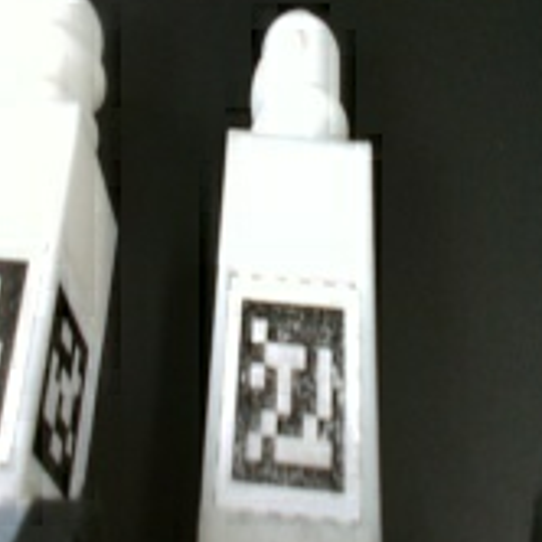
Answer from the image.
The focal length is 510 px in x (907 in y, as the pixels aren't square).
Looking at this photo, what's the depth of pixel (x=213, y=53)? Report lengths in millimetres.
152 mm.

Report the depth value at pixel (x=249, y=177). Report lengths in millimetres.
104 mm.

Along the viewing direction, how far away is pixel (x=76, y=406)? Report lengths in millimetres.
108 mm.

